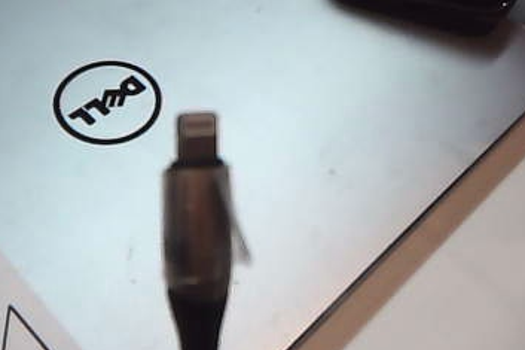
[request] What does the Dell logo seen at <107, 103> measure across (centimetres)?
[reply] About 3.9 centimetres.
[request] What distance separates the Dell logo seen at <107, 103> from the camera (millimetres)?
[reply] The Dell logo seen at <107, 103> sits about 257 millimetres away.
